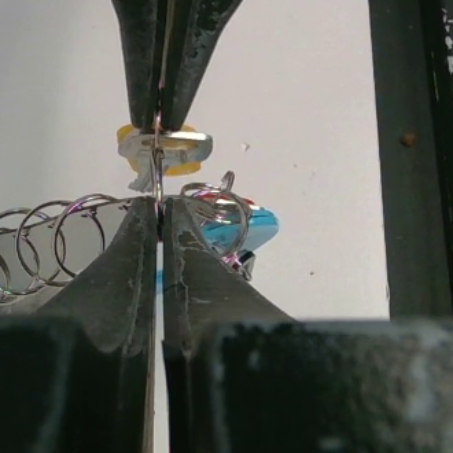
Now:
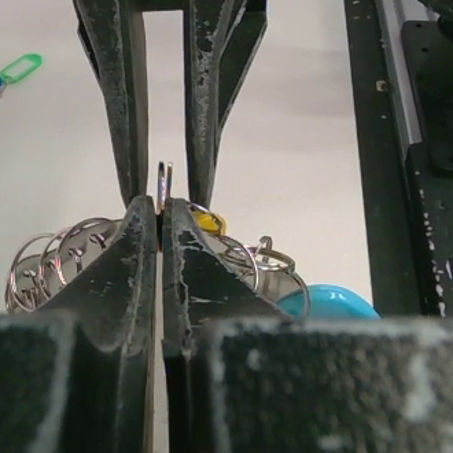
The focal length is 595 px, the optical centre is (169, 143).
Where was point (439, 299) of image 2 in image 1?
[448, 53]
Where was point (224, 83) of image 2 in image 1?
moved
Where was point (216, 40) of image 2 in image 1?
moved
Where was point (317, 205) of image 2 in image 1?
out of view
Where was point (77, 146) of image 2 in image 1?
out of view
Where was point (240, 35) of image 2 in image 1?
moved
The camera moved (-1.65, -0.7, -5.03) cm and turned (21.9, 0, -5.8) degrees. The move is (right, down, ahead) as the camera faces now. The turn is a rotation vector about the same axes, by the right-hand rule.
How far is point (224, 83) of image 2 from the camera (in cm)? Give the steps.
In image 1: it moved, so can't triangulate
Estimated depth ≈ 18.2 cm
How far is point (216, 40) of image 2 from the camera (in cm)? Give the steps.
In image 1: it moved, so can't triangulate
Estimated depth ≈ 14.8 cm
